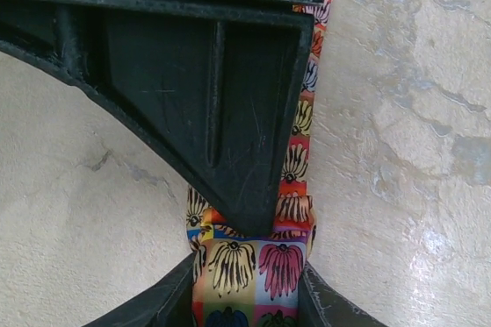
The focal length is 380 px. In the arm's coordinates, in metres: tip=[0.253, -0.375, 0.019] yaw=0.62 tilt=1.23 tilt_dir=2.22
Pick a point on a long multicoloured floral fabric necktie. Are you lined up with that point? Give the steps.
Long multicoloured floral fabric necktie: at (248, 269)
Going straight down, the gripper lands at: (248, 263)
Gap right in the picture: about 0.003 m
Gap up in the picture: about -0.007 m
Picture right, in the arm's axes = (cos(yaw), sin(yaw)) = (cos(0.62), sin(0.62)) = (0.814, 0.581)
Picture up, in the arm's axes = (-sin(yaw), cos(yaw)) = (-0.581, 0.814)
Move = gap right * picture right + gap up * picture up = 0.003 * (0.814, 0.581) + (-0.007) * (-0.581, 0.814) = (0.007, -0.004) m
Goal = tip + move = (0.253, -0.375) + (0.007, -0.004) = (0.260, -0.379) m
Length of the move = sqrt(0.007^2 + (-0.004)^2) = 0.008 m
Lined up (within 0.02 m)? 0.008 < 0.02, so yes
